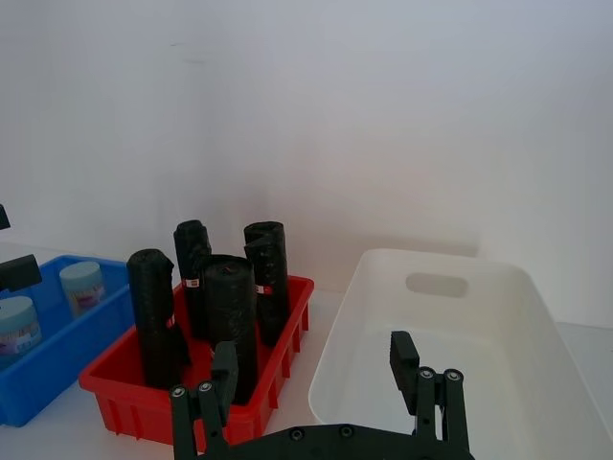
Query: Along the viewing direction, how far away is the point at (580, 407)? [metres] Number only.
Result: 0.275
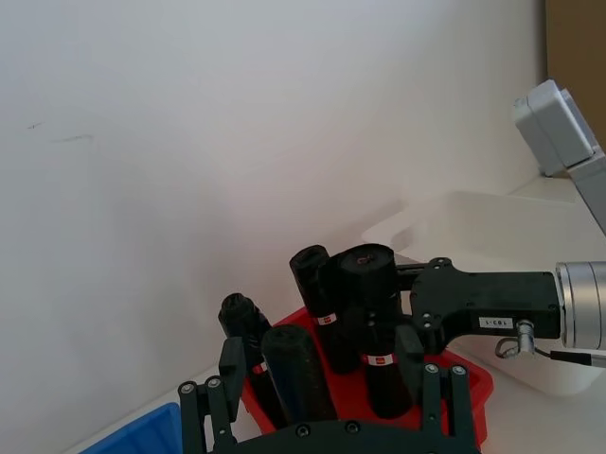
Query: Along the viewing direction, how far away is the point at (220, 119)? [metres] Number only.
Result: 0.484
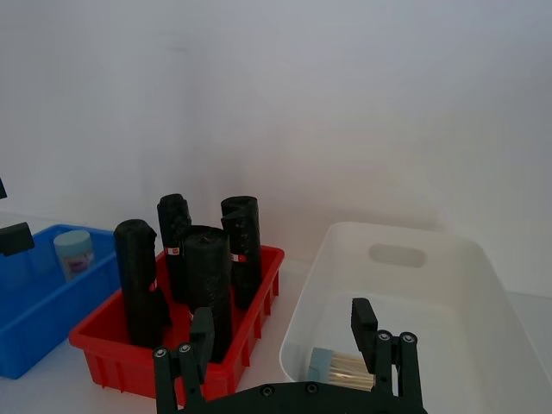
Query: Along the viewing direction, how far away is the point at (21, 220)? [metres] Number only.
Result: 0.759
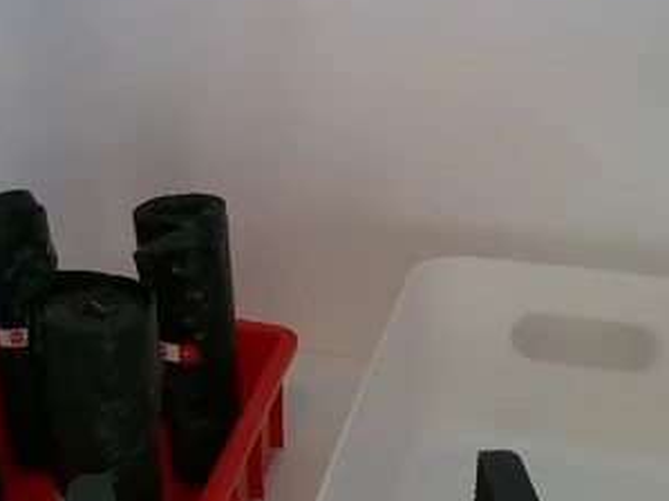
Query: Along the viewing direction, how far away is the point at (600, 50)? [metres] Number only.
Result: 0.503
